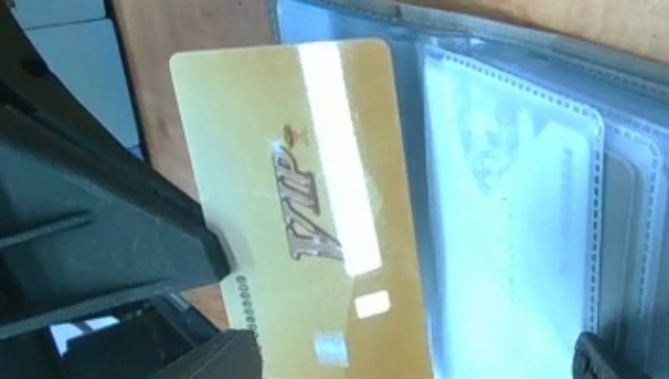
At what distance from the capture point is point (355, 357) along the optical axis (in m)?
0.20

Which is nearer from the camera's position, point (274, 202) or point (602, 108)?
point (602, 108)

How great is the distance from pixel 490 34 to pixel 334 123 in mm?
38

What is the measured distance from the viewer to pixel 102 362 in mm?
532

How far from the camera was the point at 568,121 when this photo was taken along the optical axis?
0.13 metres

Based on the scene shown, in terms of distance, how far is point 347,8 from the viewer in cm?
19.9

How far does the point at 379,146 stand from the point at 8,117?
3.93 inches

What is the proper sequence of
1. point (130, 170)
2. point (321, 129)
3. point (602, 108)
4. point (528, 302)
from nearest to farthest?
point (602, 108)
point (528, 302)
point (321, 129)
point (130, 170)

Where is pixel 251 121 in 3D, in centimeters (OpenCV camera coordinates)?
(-1.7, -1.5, 18.3)

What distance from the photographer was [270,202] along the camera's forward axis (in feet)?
0.62

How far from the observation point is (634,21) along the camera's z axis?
0.14 m

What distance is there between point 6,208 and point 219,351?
0.377ft

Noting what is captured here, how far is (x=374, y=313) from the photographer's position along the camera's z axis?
0.19 metres

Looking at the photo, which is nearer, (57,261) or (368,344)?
(368,344)

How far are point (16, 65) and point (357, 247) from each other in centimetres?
11.1

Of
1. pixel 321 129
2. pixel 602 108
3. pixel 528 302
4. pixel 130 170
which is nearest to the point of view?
pixel 602 108

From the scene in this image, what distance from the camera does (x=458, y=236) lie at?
0.17m

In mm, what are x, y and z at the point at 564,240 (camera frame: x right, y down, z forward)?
(41, 9, 140)

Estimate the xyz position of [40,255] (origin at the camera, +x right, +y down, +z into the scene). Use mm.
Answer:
(-76, 18, 223)

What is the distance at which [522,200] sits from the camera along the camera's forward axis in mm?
148

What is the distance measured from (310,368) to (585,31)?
10.6cm
